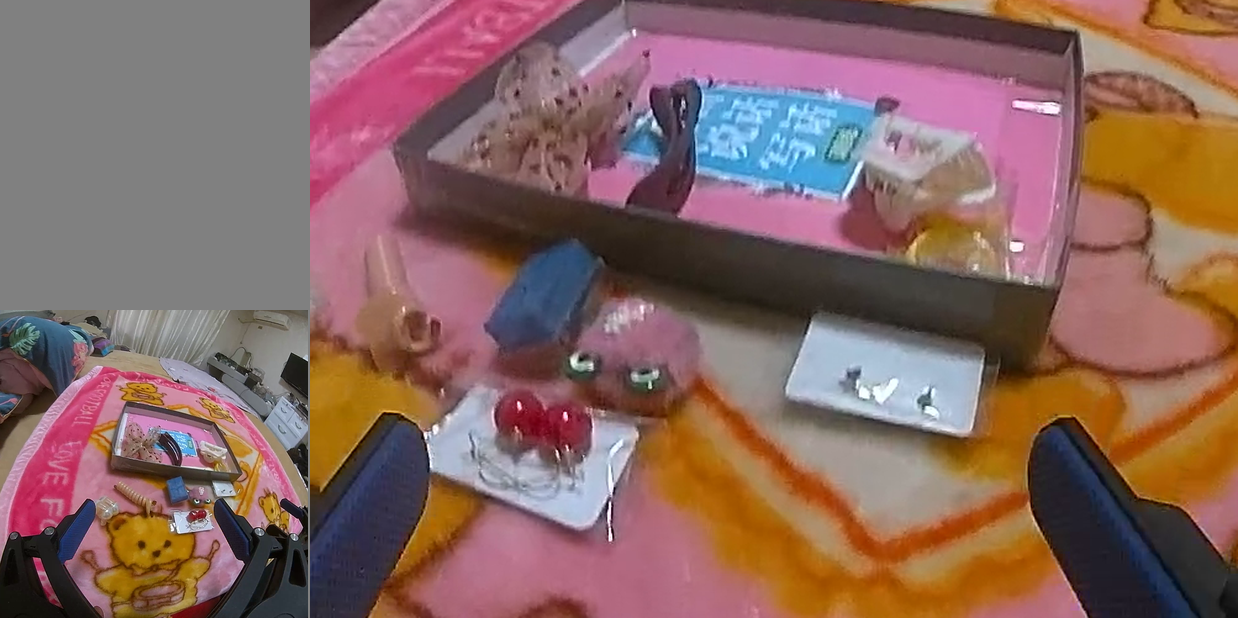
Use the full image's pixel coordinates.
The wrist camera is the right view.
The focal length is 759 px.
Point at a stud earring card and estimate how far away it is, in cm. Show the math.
Pixel: (890, 382)
Edge pixels: (795, 357), (980, 398)
Apparent size = √((980 - 795)² + (398 - 357)²) = 189 px
Physical size ≈ 6.6 cm
Depth = focal length × physical size / apparent size = 759 × 6.6 / 189 = 26.5 cm
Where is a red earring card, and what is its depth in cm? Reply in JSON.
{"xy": [538, 450], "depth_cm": 22.9}
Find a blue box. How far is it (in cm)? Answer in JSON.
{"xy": [545, 305], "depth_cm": 26.5}
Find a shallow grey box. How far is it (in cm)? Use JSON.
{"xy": [736, 278], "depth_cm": 28.5}
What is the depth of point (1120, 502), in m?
0.085
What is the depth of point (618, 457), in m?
0.228
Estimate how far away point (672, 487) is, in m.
0.228
